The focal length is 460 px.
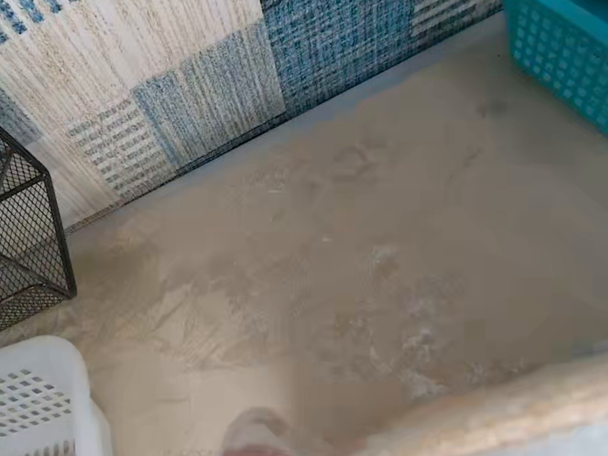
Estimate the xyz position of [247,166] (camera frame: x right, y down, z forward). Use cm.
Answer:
(-6.1, -5.7, 45.3)

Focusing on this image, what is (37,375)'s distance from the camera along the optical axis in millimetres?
298

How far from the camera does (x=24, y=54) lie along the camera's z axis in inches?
12.27

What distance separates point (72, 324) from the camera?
0.402m

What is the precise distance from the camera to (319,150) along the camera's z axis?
45.0 centimetres

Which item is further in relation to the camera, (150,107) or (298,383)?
(150,107)

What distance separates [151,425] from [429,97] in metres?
0.373

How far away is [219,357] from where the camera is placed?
0.376m

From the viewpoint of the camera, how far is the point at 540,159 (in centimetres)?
41.9

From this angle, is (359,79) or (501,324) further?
(359,79)

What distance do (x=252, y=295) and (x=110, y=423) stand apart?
0.157 m

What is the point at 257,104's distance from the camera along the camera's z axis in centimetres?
46.0

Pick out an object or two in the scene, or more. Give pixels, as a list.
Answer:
- towel [583, 447]

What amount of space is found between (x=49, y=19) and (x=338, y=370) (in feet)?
1.071

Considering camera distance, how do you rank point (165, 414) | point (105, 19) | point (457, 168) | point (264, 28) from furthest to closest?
point (457, 168)
point (264, 28)
point (165, 414)
point (105, 19)

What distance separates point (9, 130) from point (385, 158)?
1.086ft

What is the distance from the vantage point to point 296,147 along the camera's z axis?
17.88 inches

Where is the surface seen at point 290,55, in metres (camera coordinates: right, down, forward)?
(-0.017, -0.151, 0.436)
